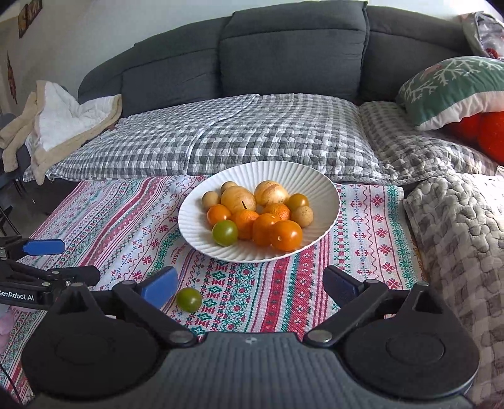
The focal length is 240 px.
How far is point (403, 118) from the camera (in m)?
0.479
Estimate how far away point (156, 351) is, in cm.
4.7
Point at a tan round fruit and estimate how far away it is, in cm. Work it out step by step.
Position in the image: (303, 215)
Endpoints: (295, 209), (311, 222)
Size in the image = sqrt((311 - 295)^2 + (222 - 209)^2) = 21 px
Real size ≈ 2.4 cm
Distance = focal length * real size / size in the image = 240 * 2.4 / 21 = 27.4 cm
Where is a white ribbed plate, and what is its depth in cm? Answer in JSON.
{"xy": [298, 178], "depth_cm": 34.5}
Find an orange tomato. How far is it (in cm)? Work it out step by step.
Position in the image: (286, 233)
Endpoints: (269, 236), (302, 236)
Size in the image = 302 - 269 = 33 px
Real size ≈ 3.2 cm
Distance = focal length * real size / size in the image = 240 * 3.2 / 33 = 23.3 cm
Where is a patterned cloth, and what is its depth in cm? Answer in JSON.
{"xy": [119, 227], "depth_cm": 35.8}
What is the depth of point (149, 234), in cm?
33.5
